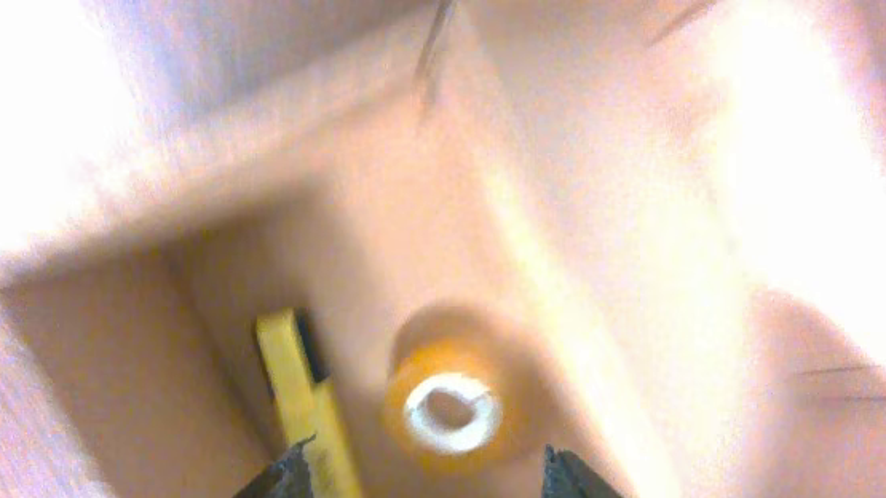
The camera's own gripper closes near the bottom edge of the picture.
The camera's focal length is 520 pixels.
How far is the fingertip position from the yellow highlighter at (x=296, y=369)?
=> The gap is 6.0 in.
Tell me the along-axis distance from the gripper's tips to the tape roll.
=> 4.9 in along the approach axis.
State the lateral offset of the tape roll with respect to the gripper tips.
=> Maybe 0.3 in to the right.
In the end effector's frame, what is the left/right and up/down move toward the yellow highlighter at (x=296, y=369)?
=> It's 2.4 in to the left and 2.4 in down.
